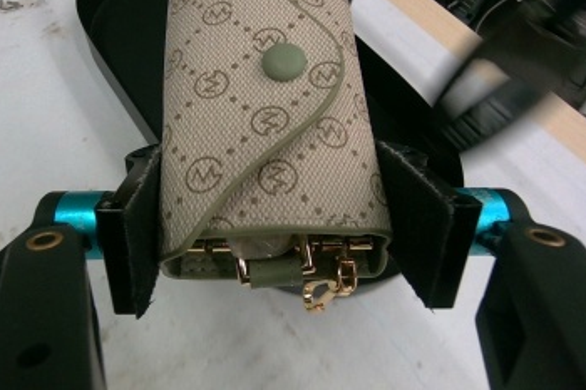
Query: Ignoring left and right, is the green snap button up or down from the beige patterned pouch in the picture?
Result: Up
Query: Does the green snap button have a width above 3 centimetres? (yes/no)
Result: No
